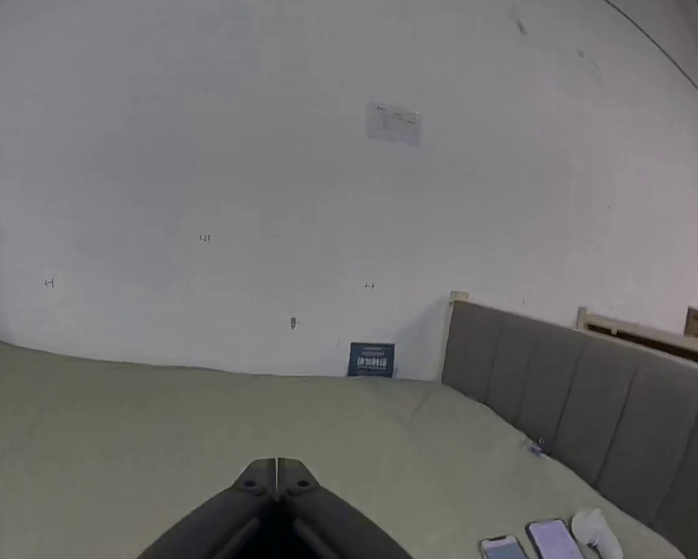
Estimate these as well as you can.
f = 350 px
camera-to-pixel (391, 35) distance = 1247 mm
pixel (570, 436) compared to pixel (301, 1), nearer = pixel (570, 436)
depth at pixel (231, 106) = 1126 mm
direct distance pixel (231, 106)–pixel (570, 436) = 1402 mm
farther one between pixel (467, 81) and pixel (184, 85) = pixel (467, 81)
